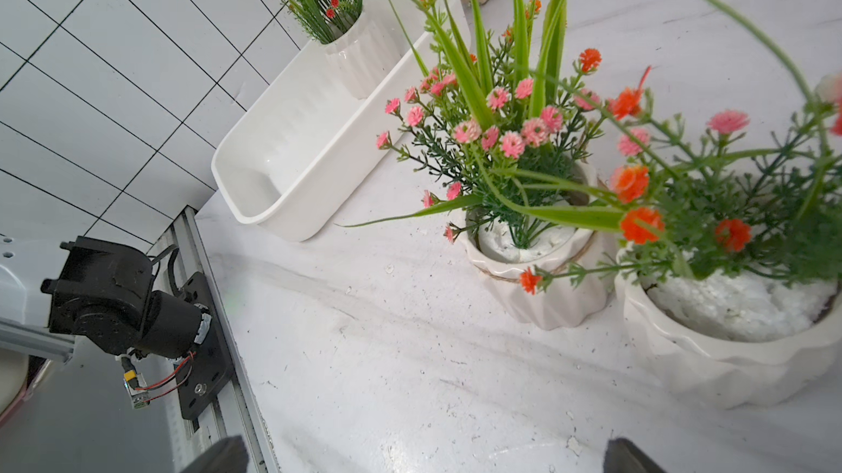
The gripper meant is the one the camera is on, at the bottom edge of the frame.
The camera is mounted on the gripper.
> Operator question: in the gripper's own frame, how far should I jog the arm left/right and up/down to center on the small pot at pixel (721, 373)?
Right: 121 mm / down: 21 mm.
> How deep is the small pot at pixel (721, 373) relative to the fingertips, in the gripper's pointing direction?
50 mm.
